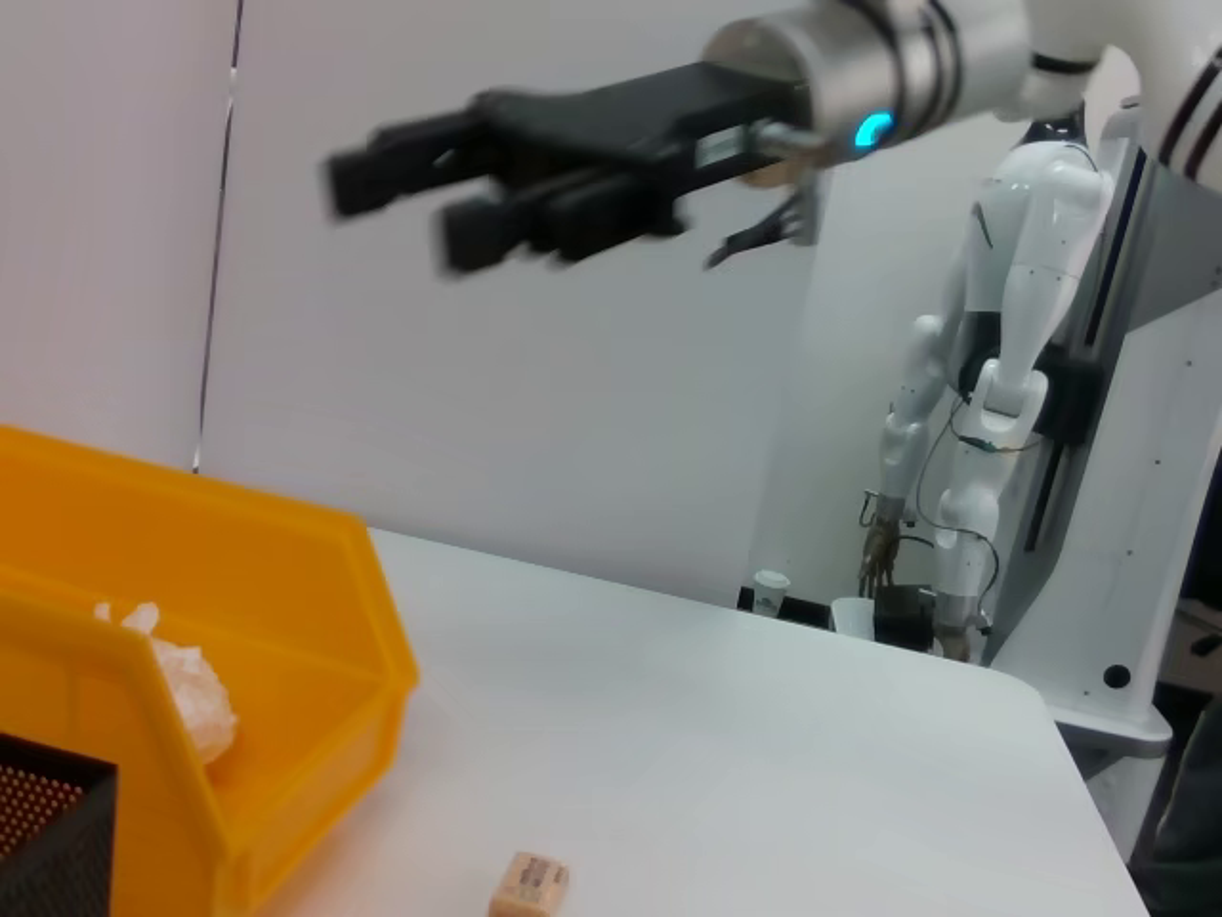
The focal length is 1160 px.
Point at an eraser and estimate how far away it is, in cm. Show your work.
Location: (529, 885)
Endpoints: (499, 884), (568, 884)
Size in pixels = 568 − 499 = 69 px
Actual size ≈ 2.6 cm
Depth = focal length × actual size / size in pixels = 1160 × 2.6 / 69 = 43.7 cm
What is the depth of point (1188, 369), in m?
1.844
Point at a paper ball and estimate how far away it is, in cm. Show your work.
Location: (193, 698)
Endpoints: (143, 604), (227, 748)
Size in pixels = √((227 − 143)² + (748 − 604)²) = 167 px
Actual size ≈ 6.5 cm
Depth = focal length × actual size / size in pixels = 1160 × 6.5 / 167 = 45.1 cm
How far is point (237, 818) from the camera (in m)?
0.356
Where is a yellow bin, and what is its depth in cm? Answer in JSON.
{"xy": [289, 633], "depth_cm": 47.3}
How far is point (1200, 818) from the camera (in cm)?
160.0
